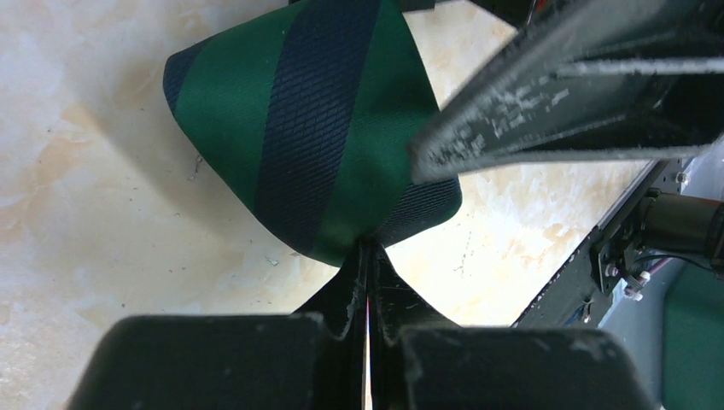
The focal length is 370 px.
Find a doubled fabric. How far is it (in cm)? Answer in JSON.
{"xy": [300, 97], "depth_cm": 9.6}
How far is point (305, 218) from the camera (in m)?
0.110
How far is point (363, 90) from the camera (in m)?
0.098
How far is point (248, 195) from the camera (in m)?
0.106
